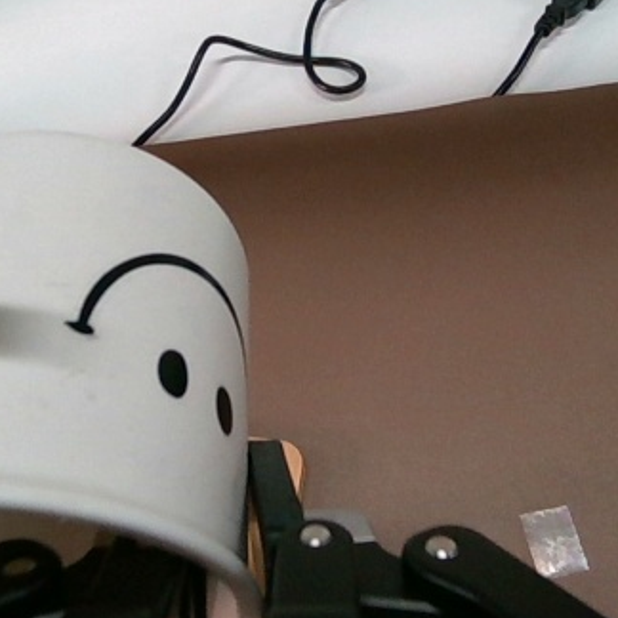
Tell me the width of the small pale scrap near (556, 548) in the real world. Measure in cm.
2 cm
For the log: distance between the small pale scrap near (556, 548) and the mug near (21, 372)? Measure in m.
0.32 m
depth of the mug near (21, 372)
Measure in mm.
112 mm
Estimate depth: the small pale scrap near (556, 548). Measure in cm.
35 cm
